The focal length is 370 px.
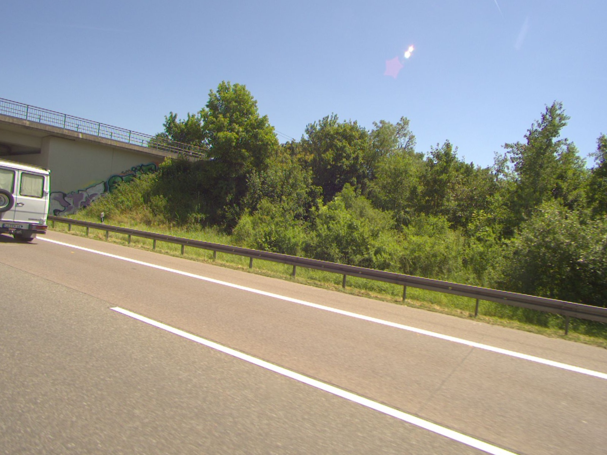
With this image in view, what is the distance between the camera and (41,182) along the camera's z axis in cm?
1249

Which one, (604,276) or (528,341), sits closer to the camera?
(528,341)

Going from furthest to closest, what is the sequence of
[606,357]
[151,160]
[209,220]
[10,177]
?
1. [151,160]
2. [209,220]
3. [10,177]
4. [606,357]

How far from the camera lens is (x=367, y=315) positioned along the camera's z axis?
8066 millimetres

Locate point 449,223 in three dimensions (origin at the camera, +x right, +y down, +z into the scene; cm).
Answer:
(1088, -26, 2787)

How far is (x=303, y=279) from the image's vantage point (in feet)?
48.6

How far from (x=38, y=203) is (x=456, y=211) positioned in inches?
1007

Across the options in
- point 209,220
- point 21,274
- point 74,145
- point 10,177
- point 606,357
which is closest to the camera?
point 606,357

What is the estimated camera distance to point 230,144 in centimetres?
2943

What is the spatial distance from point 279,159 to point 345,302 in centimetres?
2520

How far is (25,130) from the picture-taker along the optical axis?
2860cm

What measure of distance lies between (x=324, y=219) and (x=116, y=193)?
19529mm

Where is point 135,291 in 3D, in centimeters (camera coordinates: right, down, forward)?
(-335, 124, 745)

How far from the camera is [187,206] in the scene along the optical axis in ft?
95.8

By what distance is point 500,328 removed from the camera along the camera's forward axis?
849 centimetres

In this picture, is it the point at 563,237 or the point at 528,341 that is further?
the point at 563,237

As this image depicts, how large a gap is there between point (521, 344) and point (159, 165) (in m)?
33.9

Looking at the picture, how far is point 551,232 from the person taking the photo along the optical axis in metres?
12.1

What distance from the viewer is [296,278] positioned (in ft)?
44.4

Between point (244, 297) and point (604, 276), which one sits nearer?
point (244, 297)

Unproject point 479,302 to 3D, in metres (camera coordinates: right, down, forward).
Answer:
(4.73, 1.95, 9.97)

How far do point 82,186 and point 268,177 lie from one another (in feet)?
51.5

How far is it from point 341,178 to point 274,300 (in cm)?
2739
